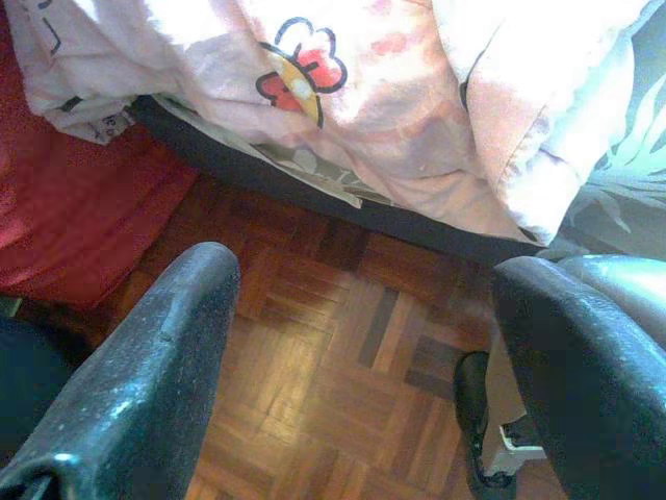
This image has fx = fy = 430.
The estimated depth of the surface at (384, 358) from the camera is 0.637 m.
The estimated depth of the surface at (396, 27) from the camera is 0.252 m.
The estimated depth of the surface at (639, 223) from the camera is 0.330 m.
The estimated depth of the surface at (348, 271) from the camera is 0.681 m.
